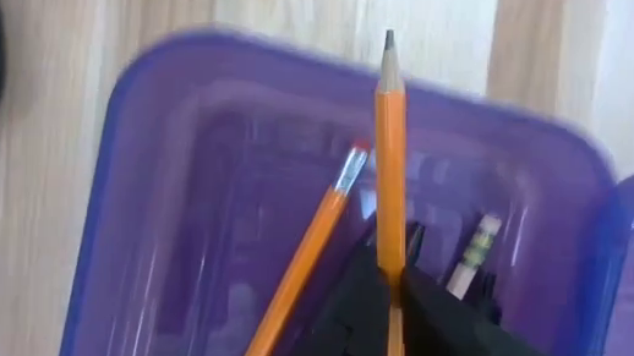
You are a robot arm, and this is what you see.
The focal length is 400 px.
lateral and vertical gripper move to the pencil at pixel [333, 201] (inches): left by 0.7, up by 0.5
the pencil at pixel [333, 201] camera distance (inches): 5.2
